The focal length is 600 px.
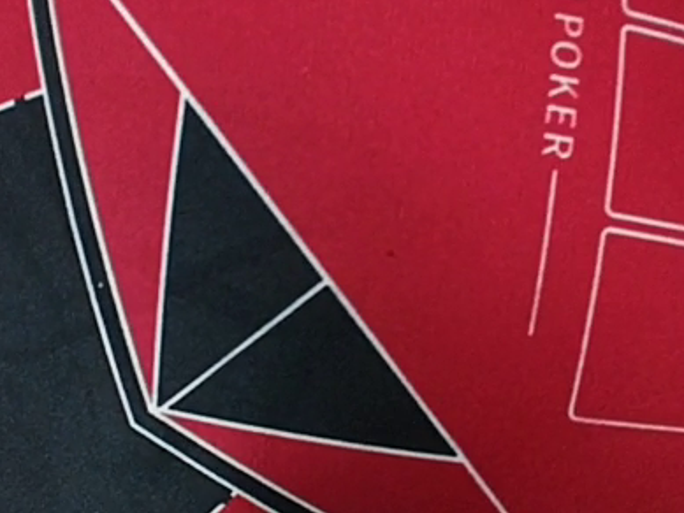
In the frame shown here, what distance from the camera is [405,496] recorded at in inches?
4.12

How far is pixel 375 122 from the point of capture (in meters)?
0.101

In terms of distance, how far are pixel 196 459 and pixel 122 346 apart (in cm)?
2.6

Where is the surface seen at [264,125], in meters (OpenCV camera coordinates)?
(-0.013, -0.023, 0.102)

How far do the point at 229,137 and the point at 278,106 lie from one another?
10mm

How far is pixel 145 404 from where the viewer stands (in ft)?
0.356

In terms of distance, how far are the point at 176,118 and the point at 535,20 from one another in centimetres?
6.6

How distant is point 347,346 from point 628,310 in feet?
0.167

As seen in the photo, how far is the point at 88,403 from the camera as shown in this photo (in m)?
0.110

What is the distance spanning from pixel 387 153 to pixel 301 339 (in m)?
0.036

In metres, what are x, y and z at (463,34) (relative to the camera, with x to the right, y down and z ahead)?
(0.021, -0.039, 0.098)

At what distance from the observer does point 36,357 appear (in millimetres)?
110

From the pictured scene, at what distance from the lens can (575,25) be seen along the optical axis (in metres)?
0.096

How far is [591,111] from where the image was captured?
0.096 metres

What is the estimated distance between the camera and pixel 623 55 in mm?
95

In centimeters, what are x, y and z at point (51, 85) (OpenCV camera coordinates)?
(-5.7, -3.5, 10.6)

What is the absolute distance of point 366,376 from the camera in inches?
4.08
